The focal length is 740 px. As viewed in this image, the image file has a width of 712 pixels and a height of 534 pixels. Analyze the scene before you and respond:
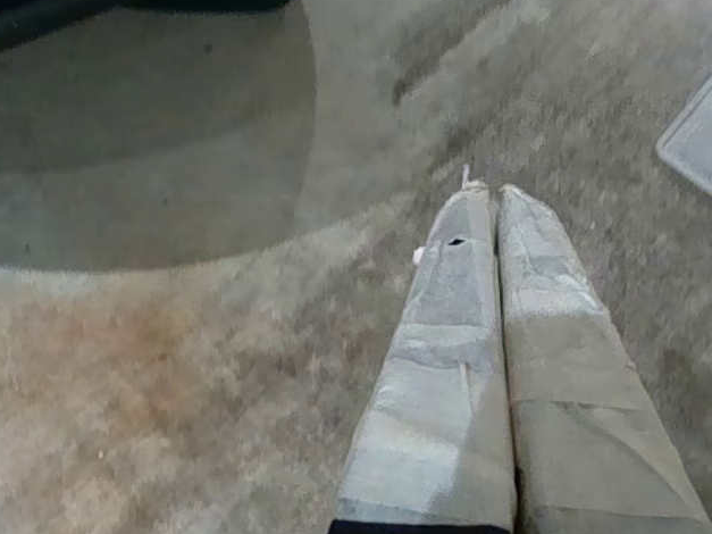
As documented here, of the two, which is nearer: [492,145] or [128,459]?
[128,459]

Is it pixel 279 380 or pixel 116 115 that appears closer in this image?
pixel 279 380

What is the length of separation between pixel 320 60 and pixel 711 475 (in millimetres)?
616

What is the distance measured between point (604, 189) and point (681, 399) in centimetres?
24.4

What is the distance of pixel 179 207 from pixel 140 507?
0.982 feet

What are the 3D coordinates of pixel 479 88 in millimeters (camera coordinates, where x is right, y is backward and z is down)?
(146, -857, -211)

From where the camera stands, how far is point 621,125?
2.759 ft

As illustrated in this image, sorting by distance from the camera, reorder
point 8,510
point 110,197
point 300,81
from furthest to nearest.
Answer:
1. point 300,81
2. point 110,197
3. point 8,510

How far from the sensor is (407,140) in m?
0.83

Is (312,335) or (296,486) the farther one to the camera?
(312,335)

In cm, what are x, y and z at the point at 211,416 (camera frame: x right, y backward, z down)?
(-13.4, -70.5, 14.0)

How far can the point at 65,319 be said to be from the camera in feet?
2.43

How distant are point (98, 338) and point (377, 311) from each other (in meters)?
0.27

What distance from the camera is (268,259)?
768mm

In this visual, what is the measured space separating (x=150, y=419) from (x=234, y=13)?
489 mm

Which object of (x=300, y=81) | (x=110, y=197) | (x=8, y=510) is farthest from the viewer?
(x=300, y=81)

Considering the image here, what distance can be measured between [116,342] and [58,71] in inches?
13.26

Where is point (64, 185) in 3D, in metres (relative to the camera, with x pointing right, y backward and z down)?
(-0.305, -0.799, -0.086)

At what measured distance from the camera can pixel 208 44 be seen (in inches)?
34.46

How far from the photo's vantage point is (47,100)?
2.759 ft

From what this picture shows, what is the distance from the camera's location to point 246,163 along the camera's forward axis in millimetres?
813

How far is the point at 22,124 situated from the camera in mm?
828

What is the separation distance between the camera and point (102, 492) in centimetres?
67.8
